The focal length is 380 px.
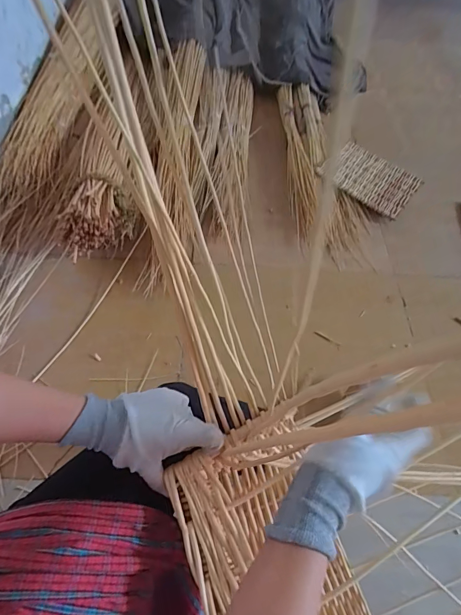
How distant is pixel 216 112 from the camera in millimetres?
1390

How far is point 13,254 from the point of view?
1.06m

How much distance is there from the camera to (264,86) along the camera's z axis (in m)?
1.52

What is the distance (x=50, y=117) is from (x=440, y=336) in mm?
1355

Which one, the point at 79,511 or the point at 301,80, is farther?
the point at 301,80

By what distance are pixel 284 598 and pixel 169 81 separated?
61.12 inches

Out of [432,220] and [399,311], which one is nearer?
[399,311]

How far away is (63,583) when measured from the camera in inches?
15.17

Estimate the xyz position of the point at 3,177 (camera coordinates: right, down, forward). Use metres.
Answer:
(-0.667, -0.382, 1.124)

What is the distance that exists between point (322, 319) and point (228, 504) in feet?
2.19

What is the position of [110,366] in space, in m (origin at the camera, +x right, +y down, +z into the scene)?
(-0.287, 0.140, 0.914)

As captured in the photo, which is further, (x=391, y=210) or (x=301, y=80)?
(x=301, y=80)

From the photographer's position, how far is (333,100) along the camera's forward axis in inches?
62.01

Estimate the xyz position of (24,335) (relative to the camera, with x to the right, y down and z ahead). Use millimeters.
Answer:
(-503, 69, 936)

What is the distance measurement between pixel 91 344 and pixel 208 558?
0.64m

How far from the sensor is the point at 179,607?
0.55 m

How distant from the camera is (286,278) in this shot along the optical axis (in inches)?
43.02

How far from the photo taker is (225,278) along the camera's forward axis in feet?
3.68

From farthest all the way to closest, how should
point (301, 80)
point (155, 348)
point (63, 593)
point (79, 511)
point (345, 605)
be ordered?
point (301, 80) → point (155, 348) → point (345, 605) → point (79, 511) → point (63, 593)

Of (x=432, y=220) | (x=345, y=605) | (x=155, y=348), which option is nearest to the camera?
(x=345, y=605)

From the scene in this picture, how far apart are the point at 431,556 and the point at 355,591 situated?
1.067 ft

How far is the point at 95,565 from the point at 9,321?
708mm

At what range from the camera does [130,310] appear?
100.1cm
